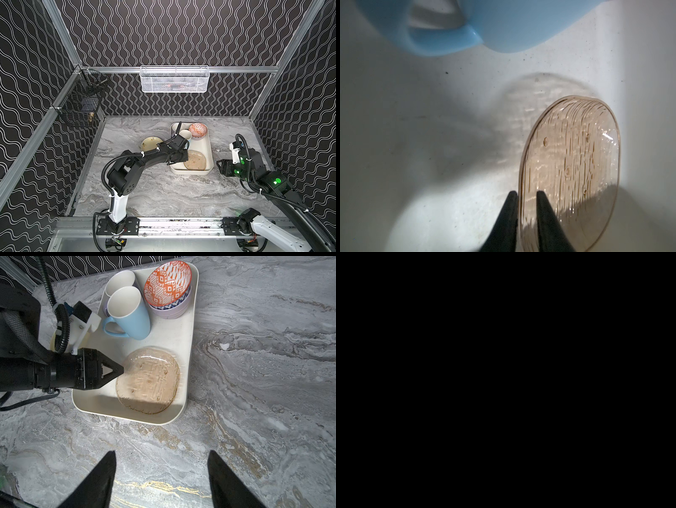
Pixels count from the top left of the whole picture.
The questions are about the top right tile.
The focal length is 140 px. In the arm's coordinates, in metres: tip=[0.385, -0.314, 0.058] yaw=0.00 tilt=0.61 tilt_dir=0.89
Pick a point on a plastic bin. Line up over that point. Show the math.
Plastic bin: at (427, 131)
Going straight down, the gripper lands at: (508, 176)
Error right in the picture ≈ -0.062 m
Error up in the picture ≈ 0.042 m
Picture right, in the arm's axes = (cos(yaw), sin(yaw)) = (cos(0.00), sin(0.00)) = (1.000, 0.000)
Picture up, in the arm's axes = (-sin(yaw), cos(yaw)) = (0.000, 1.000)
Move = error right × picture right + error up × picture up = -0.062 × (1.000, 0.000) + 0.042 × (0.000, 1.000) = (-0.062, 0.042) m
Goal = tip + move = (0.385, -0.314) + (-0.062, 0.042) = (0.323, -0.272) m
Distance to move = √((-0.062)² + 0.042²) = 0.075 m
Lined up before the move (within 0.02 m)? 0.075 ≥ 0.02, so no
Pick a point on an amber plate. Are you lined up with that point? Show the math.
Amber plate: at (569, 166)
Going straight down, the gripper lands at: (508, 176)
Error right in the picture ≈ 0.071 m
Error up in the picture ≈ 0.000 m
Picture right, in the arm's axes = (cos(yaw), sin(yaw)) = (cos(0.00), sin(0.00)) = (1.000, 0.000)
Picture up, in the arm's axes = (-sin(yaw), cos(yaw)) = (0.000, 1.000)
Move = error right × picture right + error up × picture up = 0.071 × (1.000, 0.000) + 0.000 × (0.000, 1.000) = (0.071, 0.000) m
Goal = tip + move = (0.385, -0.314) + (0.071, 0.000) = (0.456, -0.314) m
Distance to move = √(0.071² + 0.000²) = 0.071 m
Lined up (within 0.02 m)? 0.071 ≥ 0.02, so no
